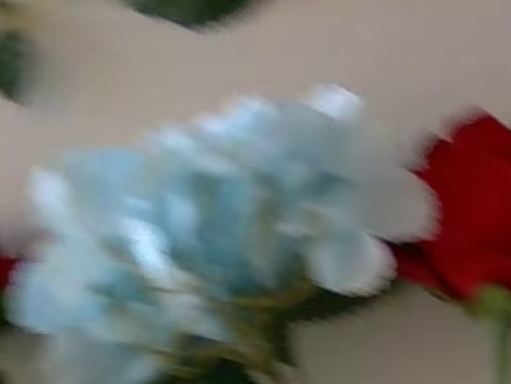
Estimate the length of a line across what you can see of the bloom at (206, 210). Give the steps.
Actual size ≈ 8.6 cm
Edge pixels: (180, 128), (253, 360)
Size in pixels = √((253 − 180)² + (360 − 128)²) = 243 px
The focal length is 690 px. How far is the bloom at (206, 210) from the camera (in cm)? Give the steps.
Depth = focal length × actual size ÷ size in pixels = 690 × 8.6 ÷ 243 = 24.4 cm
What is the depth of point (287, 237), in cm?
22.6
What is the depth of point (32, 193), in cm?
34.6
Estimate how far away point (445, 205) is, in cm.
22.1
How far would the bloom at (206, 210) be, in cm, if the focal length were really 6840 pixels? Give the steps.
Depth = focal length × actual size ÷ size in pixels = 6840 × 8.6 ÷ 243 = 242.1 cm
